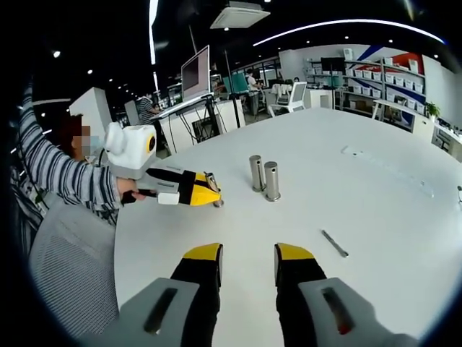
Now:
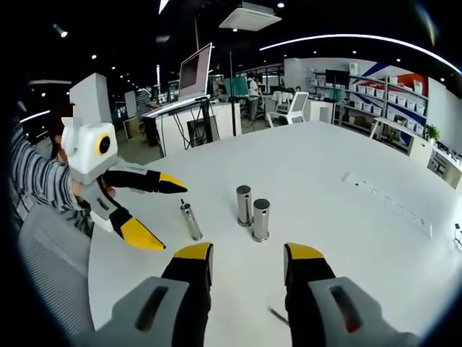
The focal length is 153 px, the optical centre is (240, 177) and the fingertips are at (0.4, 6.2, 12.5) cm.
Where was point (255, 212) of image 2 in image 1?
[266, 173]
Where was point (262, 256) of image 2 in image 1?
[274, 217]
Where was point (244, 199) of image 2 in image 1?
[256, 166]
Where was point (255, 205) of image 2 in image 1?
[265, 167]
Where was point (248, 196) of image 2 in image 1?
[259, 162]
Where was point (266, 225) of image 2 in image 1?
[276, 185]
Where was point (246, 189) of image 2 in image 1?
[257, 157]
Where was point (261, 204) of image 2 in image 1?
[270, 165]
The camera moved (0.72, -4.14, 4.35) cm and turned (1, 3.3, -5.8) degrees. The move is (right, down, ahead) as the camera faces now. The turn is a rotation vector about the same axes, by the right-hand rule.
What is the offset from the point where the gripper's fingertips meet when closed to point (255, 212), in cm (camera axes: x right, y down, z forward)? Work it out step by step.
Match in image 1: (266, 173)
Lens distortion: small
With the camera's turn undone = (266, 173) rotated by (-1, -3.3, 5.8) degrees = (257, 178)
Shift in y = 178 - 212 = -34 px
Pixels from centre = 178 - 177 = 1 px
Depth = (focal length * move down - pixels from centre * move ahead) / shift = (153 * (-4.14) - 1 * 4.35) / (-34) = (-633.42 - 4.35) / (-34) = -637.77 / (-34) = 18.8 cm
Right of the camera = (x - centre x) * depth / focal length = (255 - 240) * 18.8 / 153 = 1.8 cm
Down from the camera = (y - centre y) * depth / focal length = (212 - 177) * 18.8 / 153 = 4.3 cm
Offset = (right, down, depth) - fingertips = (1.8, 4.3, 18.8) - (0.4, 6.2, 12.5) = (1.4, -1.9, 6.3) cm
Would closing now pinch that exact spot? no
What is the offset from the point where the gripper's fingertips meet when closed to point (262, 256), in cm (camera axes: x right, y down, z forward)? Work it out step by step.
Match in image 1: (274, 217)
Lens distortion: too large to triangulate
Depth ~ 18.1 cm
Right of the camera ~ 2.9 cm
Down from the camera ~ 10.5 cm
Offset = (right, down, depth) - fingertips = (2.9, 10.5, 18.1) - (0.4, 6.2, 12.5) = (2.5, 4.3, 5.6) cm
Would closing now pinch that exact spot? no
